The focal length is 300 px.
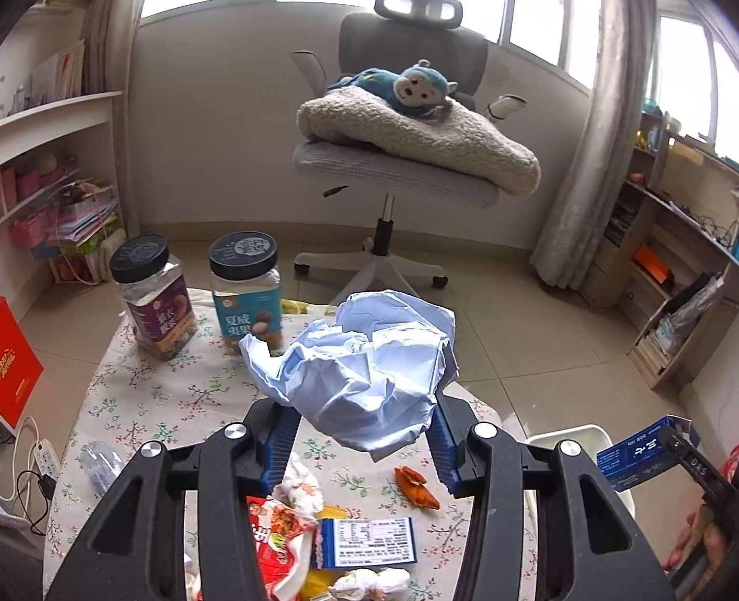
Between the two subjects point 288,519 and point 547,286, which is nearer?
point 288,519

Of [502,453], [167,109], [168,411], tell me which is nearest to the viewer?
[502,453]

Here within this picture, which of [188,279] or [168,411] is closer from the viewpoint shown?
[168,411]

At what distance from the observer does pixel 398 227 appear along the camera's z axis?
1320mm

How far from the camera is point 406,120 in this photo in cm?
51.6

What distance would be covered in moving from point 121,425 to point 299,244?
41.52 inches

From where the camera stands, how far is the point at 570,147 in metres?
1.123

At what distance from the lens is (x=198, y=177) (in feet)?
3.319

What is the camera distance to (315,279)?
3.473 feet

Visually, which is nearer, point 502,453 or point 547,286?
point 502,453

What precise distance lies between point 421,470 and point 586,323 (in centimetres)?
128.4

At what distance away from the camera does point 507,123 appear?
1.054 meters

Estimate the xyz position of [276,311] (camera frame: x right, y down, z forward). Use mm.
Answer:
(-126, 15, 389)

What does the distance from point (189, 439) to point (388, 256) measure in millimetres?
780

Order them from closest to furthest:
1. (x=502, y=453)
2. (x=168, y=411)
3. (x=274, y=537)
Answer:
(x=502, y=453)
(x=274, y=537)
(x=168, y=411)

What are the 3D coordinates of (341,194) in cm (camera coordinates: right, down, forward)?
(-11.6, -44.7, 118.6)

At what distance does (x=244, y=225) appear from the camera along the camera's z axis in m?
1.188

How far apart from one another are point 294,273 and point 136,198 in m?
0.855

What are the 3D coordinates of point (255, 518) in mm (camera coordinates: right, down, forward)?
(-106, 206, 208)

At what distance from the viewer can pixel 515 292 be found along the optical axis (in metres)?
1.232

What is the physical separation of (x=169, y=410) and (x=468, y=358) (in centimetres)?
79.3

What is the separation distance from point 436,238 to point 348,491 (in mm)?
1242

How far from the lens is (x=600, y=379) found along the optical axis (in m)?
0.849
